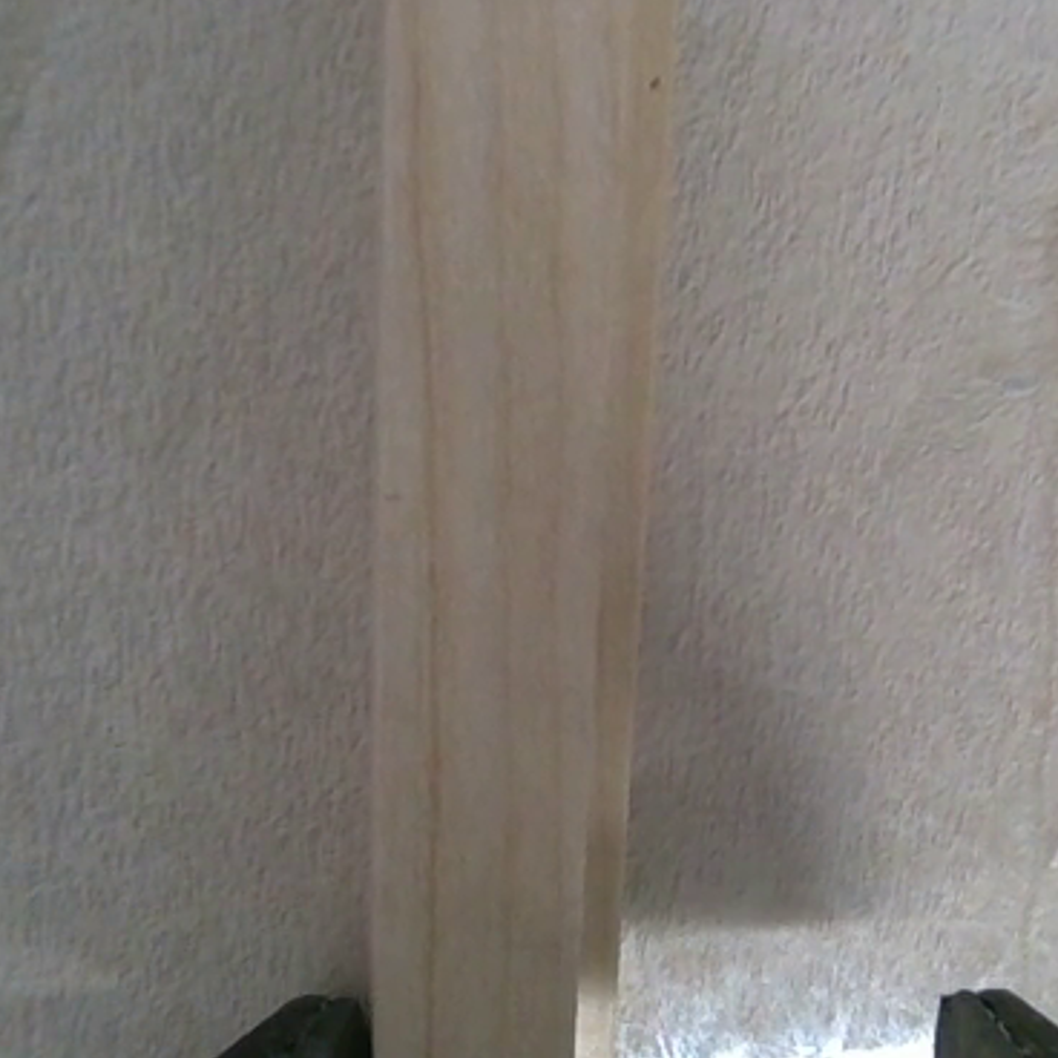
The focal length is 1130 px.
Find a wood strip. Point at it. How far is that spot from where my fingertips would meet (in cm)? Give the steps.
Where the fingertips would meet: pixel (651, 1056), depth ≈ 9.5 cm
Wood strip: pixel (527, 73), depth ≈ 7.7 cm
Forward = object depth − fingertip depth = 7.7 − 9.5 = -1.8 cm
Right of the fingertips ≈ -0.9 cm
Down from the fingertips ≈ -7.4 cm
Total distance = √(forward² + right² + down²) = √((-1.8)² + (-0.9)² + (-7.4)²) = 7.7 cm
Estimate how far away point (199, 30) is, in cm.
7.7
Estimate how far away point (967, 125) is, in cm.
9.3
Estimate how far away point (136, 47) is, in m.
0.076
